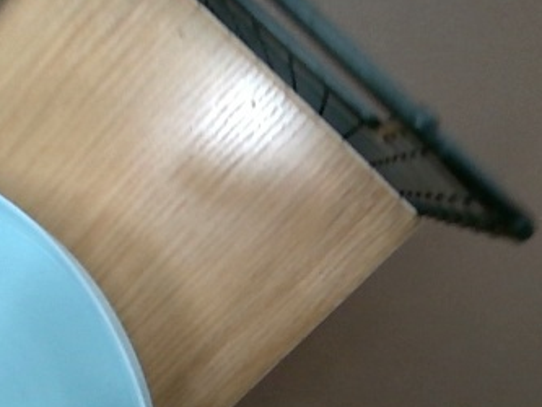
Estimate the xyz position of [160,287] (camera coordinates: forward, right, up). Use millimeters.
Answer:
(213, -38, -29)

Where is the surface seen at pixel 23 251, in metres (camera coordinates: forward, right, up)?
(0.167, -0.068, -0.013)

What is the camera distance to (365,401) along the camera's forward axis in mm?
386

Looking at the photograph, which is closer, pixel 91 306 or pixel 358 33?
pixel 91 306

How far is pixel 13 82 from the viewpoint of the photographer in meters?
0.21

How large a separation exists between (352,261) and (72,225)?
0.10 m

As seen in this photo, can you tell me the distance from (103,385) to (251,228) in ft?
0.24

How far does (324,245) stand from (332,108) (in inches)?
1.96

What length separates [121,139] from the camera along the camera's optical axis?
210 mm

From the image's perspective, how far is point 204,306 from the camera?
0.21 m

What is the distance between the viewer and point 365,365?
0.38 meters

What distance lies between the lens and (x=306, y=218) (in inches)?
8.37

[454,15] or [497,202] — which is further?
[454,15]

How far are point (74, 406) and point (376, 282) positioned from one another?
242 millimetres

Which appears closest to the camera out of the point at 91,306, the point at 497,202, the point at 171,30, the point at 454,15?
the point at 497,202

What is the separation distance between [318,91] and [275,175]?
36mm

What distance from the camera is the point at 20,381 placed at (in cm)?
17.1

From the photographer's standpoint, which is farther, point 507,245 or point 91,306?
point 507,245

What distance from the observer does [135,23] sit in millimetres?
205

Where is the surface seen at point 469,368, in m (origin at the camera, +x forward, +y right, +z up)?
(0.384, 0.118, -0.099)

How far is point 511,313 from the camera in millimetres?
382

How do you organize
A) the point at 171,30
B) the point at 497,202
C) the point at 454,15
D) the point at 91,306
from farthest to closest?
the point at 454,15 → the point at 171,30 → the point at 91,306 → the point at 497,202

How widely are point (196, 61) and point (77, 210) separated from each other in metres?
0.06
